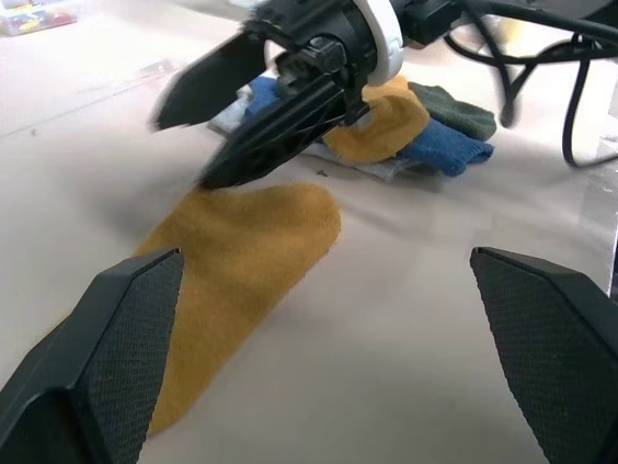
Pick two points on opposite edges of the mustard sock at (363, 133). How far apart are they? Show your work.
Physical span ≈ 6.2 cm
Edge pixels: (336, 155), (414, 94)
Span in pixels = √((414 − 336)² + (155 − 94)²) = 99 px
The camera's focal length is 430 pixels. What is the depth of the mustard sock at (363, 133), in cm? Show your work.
Distance from the camera = focal length × physical span / span in pixels = 430 × 6.2 / 99 = 26.9 cm
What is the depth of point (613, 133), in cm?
35.7
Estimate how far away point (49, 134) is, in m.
0.317
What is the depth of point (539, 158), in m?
0.321
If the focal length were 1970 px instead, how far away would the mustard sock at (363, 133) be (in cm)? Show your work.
Distance from the camera = focal length × physical span / span in pixels = 1970 × 6.2 / 99 = 123.4 cm
